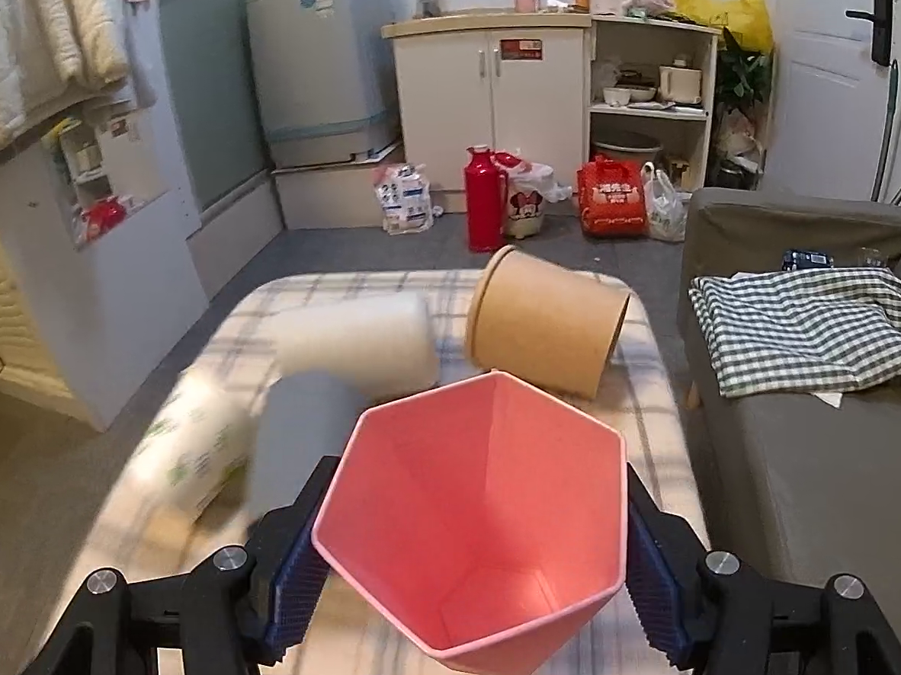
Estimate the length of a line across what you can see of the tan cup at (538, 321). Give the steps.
Actual size ≈ 9.0 cm
Edges: (472, 297), (611, 349)
Size in the image = √((611 − 472)² + (349 − 297)²) = 148 px
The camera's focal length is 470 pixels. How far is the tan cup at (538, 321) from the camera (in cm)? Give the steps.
Depth = focal length × actual size ÷ size in the image = 470 × 9.0 ÷ 148 = 28.6 cm
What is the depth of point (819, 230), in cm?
73.7
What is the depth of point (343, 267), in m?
1.58
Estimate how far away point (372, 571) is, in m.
0.10
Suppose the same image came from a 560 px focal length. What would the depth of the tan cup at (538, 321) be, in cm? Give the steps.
Depth = focal length × actual size ÷ size in the image = 560 × 9.0 ÷ 148 = 34.1 cm
